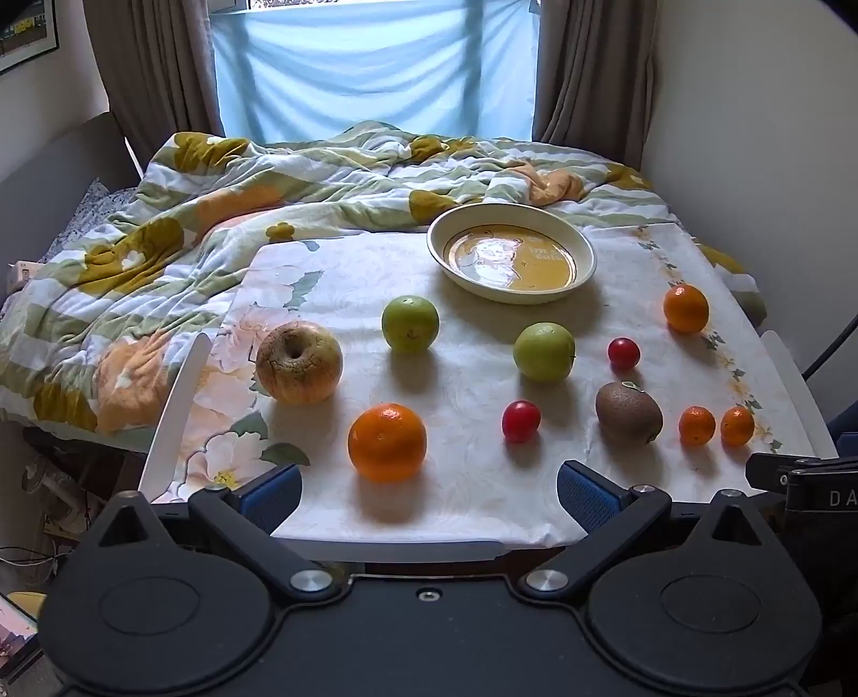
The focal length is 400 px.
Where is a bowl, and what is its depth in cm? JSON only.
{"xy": [487, 262], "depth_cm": 44.5}
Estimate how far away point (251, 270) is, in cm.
41.7
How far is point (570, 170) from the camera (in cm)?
105.1
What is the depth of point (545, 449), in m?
0.309
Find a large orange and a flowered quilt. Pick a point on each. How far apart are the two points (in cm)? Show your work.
Large orange: pixel (389, 436), depth ≈ 26.2 cm
Flowered quilt: pixel (213, 190), depth ≈ 78.0 cm
Offset across the image ≈ 68.6 cm
Depth offset = 78.0 − 26.2 = 51.8 cm
Total distance = √(offset across the image² + depth offset²) = √(68.6² + 51.8²) = 86.0 cm
